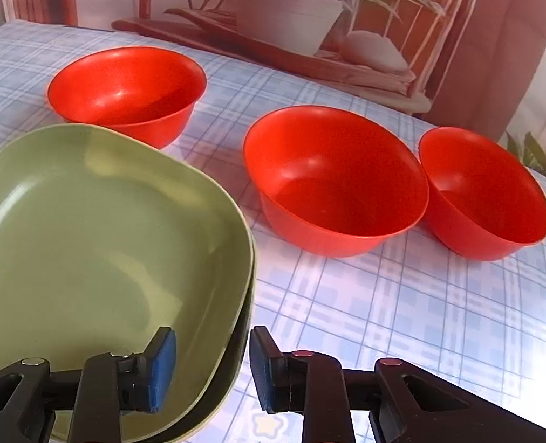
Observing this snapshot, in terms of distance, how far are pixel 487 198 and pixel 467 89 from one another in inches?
10.08

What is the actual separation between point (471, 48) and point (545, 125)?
15.7cm

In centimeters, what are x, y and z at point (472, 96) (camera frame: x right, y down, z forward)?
(28.0, -17.1, 49.1)

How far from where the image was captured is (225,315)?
157 mm

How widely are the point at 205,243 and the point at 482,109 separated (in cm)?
48.6

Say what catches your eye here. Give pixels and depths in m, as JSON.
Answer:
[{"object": "green plate", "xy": [80, 231], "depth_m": 0.171}, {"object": "larger bowl", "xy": [334, 180], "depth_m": 0.295}, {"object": "lone bowl", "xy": [126, 94], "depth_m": 0.321}, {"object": "smaller bowl", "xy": [485, 193], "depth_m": 0.307}]

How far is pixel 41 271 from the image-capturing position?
0.16 metres

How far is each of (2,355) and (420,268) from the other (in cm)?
25.6

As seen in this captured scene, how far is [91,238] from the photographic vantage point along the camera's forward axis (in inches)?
6.74

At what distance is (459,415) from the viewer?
0.213 feet

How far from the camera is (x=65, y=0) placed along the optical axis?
514 millimetres

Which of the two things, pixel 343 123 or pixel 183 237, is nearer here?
pixel 183 237

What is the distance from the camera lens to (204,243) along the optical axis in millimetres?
179

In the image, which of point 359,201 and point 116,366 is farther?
point 359,201

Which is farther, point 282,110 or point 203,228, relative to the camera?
point 282,110

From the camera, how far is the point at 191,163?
11.80 inches

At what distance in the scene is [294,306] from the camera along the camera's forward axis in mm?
236

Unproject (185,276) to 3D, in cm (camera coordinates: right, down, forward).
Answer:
(-3.8, 2.4, 17.1)
